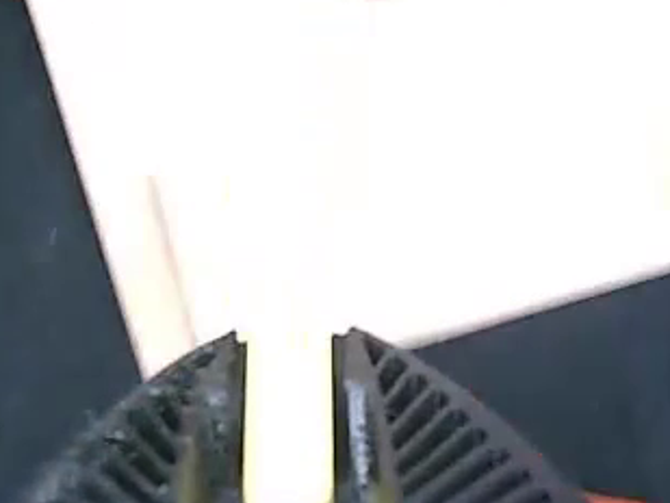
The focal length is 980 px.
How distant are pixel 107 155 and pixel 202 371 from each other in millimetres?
73

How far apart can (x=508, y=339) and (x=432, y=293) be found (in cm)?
2.1

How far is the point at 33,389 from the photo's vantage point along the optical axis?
19.2 cm

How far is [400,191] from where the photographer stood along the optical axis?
0.19 meters

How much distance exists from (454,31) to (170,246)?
0.223ft

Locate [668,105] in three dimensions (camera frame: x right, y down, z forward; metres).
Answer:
(0.068, -0.030, 0.200)

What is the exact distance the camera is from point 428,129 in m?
0.19

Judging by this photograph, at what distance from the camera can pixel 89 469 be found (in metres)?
0.10

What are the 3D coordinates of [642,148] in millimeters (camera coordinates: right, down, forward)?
(64, -21, 202)

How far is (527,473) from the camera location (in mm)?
101

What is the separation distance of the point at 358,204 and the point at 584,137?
0.159 feet

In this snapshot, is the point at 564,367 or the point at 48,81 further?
the point at 564,367

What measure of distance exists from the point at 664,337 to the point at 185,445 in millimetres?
143

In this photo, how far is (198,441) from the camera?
0.356ft

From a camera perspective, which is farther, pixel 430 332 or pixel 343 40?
pixel 430 332

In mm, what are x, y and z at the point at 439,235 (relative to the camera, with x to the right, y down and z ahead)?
(21, -3, 199)

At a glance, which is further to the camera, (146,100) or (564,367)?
(564,367)

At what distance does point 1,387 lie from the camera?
0.624ft

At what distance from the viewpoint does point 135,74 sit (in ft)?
0.58

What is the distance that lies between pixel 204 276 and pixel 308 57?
0.05 meters

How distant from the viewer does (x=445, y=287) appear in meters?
0.20
